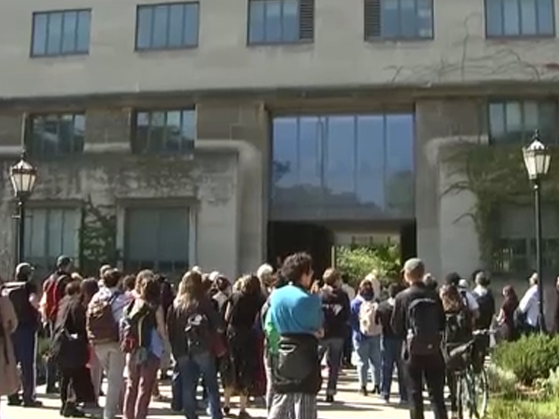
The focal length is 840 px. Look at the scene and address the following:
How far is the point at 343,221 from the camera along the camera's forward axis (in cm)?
2671

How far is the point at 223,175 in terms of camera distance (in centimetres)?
2593

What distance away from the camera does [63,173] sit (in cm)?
2735

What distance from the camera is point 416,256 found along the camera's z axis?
25928mm

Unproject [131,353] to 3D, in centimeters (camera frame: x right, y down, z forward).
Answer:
(-183, 179, 1070)

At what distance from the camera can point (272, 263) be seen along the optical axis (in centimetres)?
2682

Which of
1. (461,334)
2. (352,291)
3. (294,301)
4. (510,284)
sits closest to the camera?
(294,301)

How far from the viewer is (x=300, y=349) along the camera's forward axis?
25.9ft

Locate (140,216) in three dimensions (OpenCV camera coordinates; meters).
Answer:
(-4.33, 0.20, 26.86)

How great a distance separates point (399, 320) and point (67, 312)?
506cm

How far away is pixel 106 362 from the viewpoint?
1152cm

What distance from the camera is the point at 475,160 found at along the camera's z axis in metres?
24.4

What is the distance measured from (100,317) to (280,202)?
50.0 feet

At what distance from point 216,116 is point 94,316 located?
15.5 meters

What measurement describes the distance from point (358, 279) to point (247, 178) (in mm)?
23540

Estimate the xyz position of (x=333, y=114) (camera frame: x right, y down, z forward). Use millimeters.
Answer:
(1696, -3000, 26536)

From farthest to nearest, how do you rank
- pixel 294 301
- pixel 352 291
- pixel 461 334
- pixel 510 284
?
pixel 510 284 → pixel 352 291 → pixel 461 334 → pixel 294 301

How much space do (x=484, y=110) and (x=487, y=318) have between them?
39.0 ft

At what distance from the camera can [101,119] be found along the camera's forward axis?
90.4 ft

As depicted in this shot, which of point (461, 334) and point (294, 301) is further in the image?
point (461, 334)

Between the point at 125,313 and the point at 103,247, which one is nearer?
the point at 125,313

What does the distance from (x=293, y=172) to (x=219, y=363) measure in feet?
49.8

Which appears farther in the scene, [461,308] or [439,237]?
[439,237]
